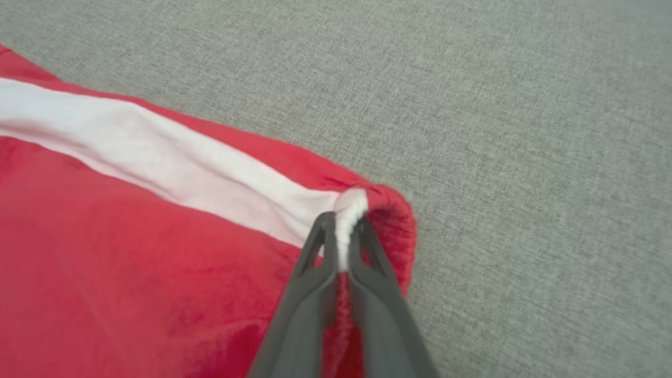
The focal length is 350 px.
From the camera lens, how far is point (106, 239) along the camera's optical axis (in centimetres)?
11.9

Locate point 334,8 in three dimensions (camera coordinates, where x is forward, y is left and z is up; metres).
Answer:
(0.181, 0.001, 0.092)

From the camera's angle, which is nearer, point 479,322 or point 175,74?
point 479,322

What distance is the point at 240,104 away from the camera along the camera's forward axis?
0.158 m

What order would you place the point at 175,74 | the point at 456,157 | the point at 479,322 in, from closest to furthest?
the point at 479,322
the point at 456,157
the point at 175,74

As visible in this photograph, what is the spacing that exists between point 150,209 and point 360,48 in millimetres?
116

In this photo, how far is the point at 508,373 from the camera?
0.361ft

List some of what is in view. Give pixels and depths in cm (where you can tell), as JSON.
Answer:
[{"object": "white band", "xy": [107, 131]}, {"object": "loose red cloth", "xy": [51, 274], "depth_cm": 11.7}]

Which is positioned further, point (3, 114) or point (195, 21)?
point (195, 21)

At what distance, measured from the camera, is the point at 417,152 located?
0.143m

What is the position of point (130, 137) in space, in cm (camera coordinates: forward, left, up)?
(13.9, 8.1, 2.0)

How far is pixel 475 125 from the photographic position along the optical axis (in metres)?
0.147

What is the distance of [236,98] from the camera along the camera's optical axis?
15.9cm

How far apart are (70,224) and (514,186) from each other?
6.43 inches

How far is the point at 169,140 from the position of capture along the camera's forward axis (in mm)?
135

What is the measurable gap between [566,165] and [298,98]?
112 millimetres

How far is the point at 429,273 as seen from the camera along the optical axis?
0.123 meters

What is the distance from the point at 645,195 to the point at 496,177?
0.055 metres
